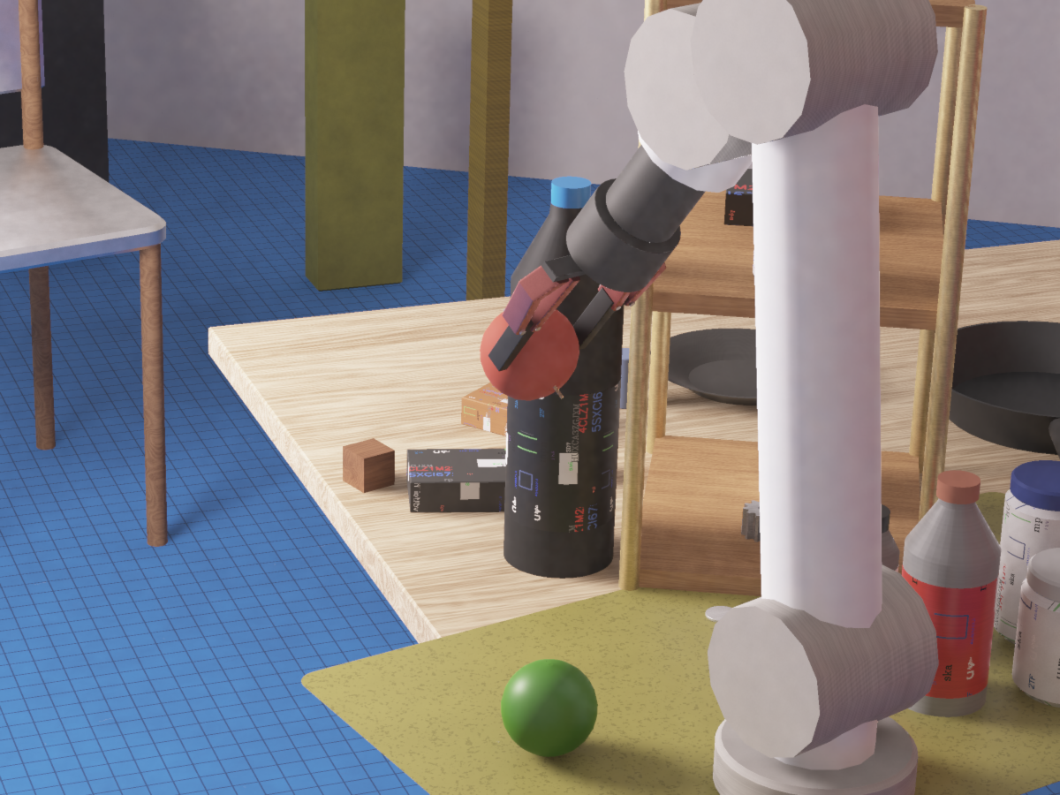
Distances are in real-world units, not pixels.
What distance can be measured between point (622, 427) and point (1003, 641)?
48.7 cm

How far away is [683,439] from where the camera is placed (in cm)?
238.6

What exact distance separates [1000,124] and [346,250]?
1275 millimetres

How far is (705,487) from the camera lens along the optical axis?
7.523 feet

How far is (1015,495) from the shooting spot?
204.0 cm

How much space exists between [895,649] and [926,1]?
1.385ft

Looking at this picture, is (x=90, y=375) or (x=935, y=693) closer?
(x=935, y=693)

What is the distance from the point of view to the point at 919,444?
2.361m

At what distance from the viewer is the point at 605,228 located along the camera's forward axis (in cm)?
187.8

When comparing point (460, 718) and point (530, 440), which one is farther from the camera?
point (530, 440)

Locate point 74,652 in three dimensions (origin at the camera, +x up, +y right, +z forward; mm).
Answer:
(-320, -572, 3464)

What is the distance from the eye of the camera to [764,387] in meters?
1.764

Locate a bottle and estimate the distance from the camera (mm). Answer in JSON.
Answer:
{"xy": [565, 431], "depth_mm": 2114}

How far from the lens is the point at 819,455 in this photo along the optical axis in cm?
175.2

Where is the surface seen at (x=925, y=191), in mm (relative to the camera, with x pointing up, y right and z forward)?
(387, 742, 5176)

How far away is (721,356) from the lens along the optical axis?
2.600 meters

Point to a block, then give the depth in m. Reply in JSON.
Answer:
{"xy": [368, 465], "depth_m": 2.295}

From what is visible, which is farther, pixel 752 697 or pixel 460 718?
pixel 460 718

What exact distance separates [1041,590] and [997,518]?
32.9cm
